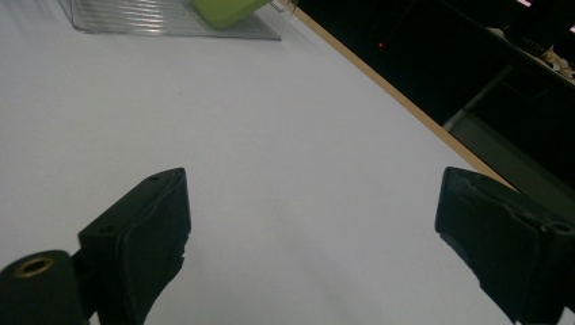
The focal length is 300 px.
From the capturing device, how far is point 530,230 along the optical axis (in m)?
0.062

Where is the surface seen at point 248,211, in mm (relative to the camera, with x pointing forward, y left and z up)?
(200, 26, -34)

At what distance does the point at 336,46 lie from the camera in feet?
1.787

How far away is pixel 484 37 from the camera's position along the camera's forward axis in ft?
3.052

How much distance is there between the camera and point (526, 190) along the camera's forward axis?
142.0 centimetres

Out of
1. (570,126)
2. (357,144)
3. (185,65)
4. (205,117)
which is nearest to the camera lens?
(205,117)

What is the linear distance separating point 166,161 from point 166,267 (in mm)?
139

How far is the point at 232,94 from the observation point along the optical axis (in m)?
0.285

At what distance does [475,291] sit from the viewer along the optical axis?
0.768 feet

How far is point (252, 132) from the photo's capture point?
0.259 meters

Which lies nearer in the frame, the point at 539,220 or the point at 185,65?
the point at 539,220

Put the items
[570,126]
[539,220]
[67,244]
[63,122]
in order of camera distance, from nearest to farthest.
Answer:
[539,220] → [67,244] → [63,122] → [570,126]

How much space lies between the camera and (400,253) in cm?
23.0

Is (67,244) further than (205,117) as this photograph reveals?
No

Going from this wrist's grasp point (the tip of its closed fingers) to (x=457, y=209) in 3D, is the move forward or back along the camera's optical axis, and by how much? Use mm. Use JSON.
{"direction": "back", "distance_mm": 28}

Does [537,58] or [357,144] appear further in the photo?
[537,58]

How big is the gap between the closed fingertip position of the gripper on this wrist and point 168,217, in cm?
5.4

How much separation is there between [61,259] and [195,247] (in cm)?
11.7

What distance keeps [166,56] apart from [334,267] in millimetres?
244

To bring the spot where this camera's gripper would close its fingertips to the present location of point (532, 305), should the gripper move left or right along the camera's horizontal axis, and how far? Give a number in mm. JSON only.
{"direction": "right", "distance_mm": 43}

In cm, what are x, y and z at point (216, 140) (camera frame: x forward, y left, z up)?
(23.4, 5.6, 1.8)

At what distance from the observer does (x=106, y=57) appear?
248 millimetres

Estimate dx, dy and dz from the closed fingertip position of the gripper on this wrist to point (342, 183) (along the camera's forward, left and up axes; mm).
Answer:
(148, -40, -12)

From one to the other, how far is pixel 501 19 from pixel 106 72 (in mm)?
1543

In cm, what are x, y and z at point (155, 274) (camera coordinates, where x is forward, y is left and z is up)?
(6.9, 3.1, -2.7)

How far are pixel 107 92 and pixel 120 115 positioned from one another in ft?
0.086
